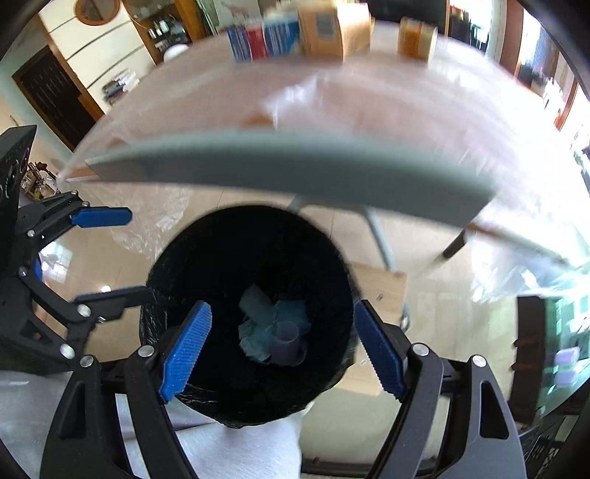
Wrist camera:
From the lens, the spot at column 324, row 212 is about 39.0 inches away.
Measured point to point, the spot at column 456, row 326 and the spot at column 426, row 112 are 37.4 inches apart.
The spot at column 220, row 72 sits 7.5 inches from the camera.
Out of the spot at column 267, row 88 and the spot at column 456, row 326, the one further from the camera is the spot at column 456, row 326.
